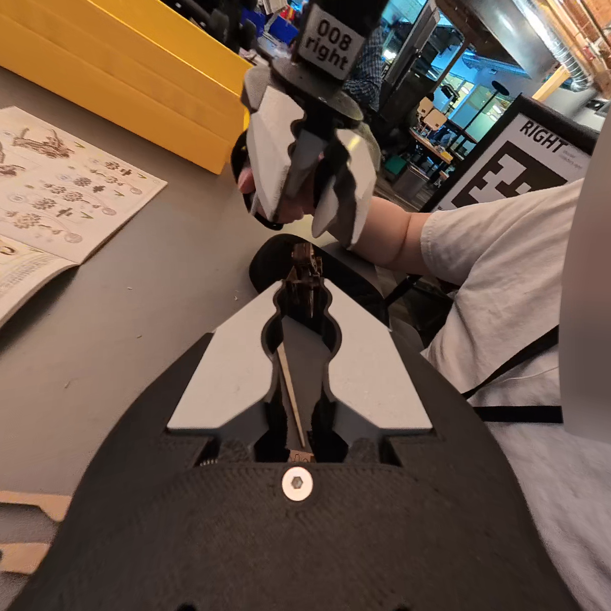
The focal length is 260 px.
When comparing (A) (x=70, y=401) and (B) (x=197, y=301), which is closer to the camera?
(A) (x=70, y=401)

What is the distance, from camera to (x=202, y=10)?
2.229 ft

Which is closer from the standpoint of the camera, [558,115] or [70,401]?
[70,401]

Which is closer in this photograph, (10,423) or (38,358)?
(10,423)

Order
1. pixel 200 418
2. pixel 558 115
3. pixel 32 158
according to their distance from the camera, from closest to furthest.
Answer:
1. pixel 200 418
2. pixel 32 158
3. pixel 558 115

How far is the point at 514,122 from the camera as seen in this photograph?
21.11 inches

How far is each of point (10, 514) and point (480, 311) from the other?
15.90 inches

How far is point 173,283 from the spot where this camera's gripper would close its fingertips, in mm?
133

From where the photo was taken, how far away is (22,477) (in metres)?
0.118

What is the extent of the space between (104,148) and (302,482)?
1.231 feet

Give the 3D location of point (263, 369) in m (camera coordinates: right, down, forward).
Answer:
(-0.013, 0.020, 0.080)

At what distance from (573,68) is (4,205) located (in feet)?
23.311

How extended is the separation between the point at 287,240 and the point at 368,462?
11.33 inches

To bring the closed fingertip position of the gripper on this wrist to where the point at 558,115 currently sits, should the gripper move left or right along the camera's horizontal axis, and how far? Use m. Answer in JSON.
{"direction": "right", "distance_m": 0.479}

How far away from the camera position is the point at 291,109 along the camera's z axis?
0.502ft

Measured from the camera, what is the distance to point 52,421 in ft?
0.439

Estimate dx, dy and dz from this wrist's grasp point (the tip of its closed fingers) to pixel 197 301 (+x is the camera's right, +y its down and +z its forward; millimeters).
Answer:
(-93, 11, 70)

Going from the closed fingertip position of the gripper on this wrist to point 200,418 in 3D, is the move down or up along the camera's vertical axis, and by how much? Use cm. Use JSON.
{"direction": "down", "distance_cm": 4.4}

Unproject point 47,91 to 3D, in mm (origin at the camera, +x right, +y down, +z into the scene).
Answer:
(-289, -240, 288)

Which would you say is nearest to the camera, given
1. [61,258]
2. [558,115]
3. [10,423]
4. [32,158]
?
[10,423]

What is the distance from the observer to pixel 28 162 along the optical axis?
0.715 ft

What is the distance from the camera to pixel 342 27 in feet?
0.555

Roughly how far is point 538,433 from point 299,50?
0.375m

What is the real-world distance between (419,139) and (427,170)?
2.864ft

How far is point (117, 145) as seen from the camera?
0.292m

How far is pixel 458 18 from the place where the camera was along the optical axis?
445.2 centimetres

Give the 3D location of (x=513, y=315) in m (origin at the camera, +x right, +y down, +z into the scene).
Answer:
(0.228, 0.011, 0.280)
